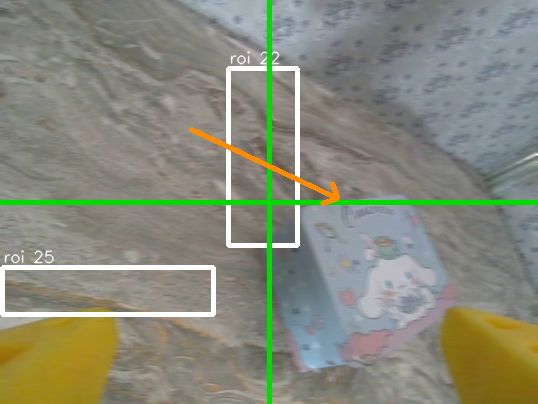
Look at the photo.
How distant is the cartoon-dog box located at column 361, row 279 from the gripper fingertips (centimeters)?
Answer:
19.6
